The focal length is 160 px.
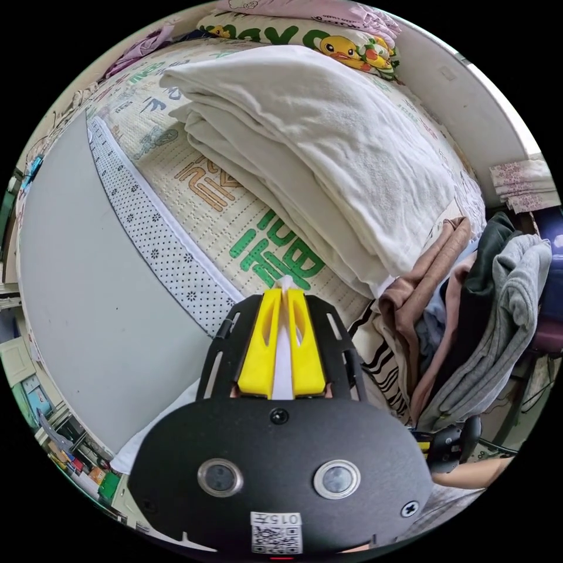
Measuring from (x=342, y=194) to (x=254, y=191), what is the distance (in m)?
0.08

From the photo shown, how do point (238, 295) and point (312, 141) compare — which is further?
point (238, 295)

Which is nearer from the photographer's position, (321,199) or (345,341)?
(345,341)

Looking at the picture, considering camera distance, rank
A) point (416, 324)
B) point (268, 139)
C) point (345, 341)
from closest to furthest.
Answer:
point (345, 341)
point (268, 139)
point (416, 324)

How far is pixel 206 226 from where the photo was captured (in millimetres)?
131

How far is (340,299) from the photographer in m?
0.16

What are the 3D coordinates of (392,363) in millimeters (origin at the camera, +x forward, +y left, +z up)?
(152, -125, -87)

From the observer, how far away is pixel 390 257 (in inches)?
4.59

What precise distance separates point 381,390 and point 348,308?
0.444 feet

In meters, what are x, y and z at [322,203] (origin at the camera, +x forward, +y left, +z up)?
(0.123, -0.033, 0.068)

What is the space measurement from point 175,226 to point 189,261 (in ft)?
0.12

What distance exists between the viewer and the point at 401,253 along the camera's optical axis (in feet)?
0.38

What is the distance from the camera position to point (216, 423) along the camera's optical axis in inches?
1.63

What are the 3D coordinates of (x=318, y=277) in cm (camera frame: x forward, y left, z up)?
(15.4, -3.4, 0.9)

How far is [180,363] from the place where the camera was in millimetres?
118

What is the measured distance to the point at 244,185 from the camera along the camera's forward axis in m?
0.13

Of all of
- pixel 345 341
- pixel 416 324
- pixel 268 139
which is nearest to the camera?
pixel 345 341

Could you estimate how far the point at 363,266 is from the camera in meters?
0.14

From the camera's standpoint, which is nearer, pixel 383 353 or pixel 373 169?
pixel 373 169

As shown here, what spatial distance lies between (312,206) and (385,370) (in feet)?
0.62

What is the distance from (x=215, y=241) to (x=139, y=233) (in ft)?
0.26

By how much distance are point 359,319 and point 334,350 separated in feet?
0.34

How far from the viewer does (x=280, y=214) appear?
5.54 inches
